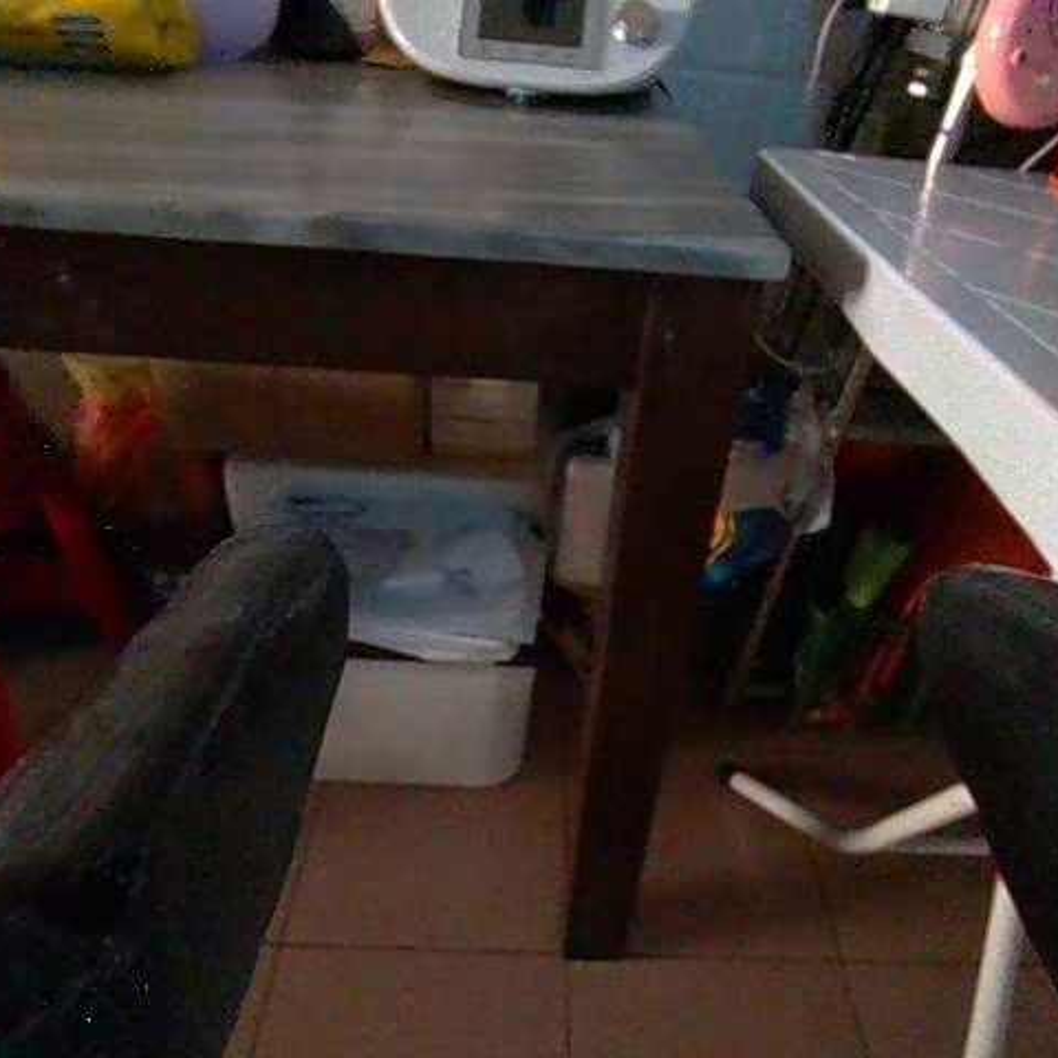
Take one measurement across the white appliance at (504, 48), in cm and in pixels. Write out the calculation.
Physical span: about 22.7 cm
Edge pixels: (402, 48), (675, 48)
Span in the image = 675 - 402 = 273 px
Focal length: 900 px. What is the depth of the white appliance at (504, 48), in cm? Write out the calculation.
Distance = focal length * physical span / span in the image = 900 * 22.7 / 273 = 74.8 cm
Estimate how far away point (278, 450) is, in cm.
103.6
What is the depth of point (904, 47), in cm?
84.9
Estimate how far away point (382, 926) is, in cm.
88.0
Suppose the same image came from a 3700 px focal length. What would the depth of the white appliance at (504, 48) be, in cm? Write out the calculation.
Distance = focal length * physical span / span in the image = 3700 * 22.7 / 273 = 307.7 cm
